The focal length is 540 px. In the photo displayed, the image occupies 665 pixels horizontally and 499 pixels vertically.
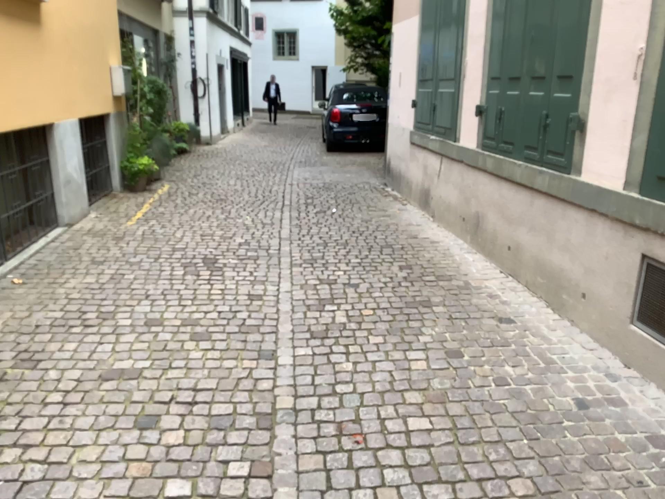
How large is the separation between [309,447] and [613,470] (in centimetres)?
117

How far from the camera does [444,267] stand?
443cm

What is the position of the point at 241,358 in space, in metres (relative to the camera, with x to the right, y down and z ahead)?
(-0.47, 0.60, 2.98)

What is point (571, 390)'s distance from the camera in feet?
8.57

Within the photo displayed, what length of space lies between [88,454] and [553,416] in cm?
197

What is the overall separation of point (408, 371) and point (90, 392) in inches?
61.7

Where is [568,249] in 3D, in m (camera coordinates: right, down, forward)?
(1.48, 0.00, 3.33)

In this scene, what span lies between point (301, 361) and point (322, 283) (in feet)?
3.89

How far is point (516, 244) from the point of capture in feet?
13.2

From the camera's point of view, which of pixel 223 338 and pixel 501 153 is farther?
pixel 501 153

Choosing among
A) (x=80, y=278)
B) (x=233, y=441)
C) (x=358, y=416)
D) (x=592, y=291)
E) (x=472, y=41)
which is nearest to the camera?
(x=233, y=441)

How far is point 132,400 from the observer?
2562 mm

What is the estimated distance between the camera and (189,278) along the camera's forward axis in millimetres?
4172

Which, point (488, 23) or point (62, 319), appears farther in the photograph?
point (488, 23)

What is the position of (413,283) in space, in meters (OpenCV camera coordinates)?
(0.64, 0.25, 4.07)

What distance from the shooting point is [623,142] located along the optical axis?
111 inches

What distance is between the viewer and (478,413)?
246 centimetres

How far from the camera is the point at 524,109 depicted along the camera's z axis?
3.81 meters

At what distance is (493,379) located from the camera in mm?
2730

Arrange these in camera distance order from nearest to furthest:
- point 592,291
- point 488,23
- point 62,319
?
1. point 592,291
2. point 62,319
3. point 488,23

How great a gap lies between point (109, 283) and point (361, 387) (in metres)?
2.28

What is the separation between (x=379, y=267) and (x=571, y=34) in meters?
2.13

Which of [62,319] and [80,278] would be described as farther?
[80,278]
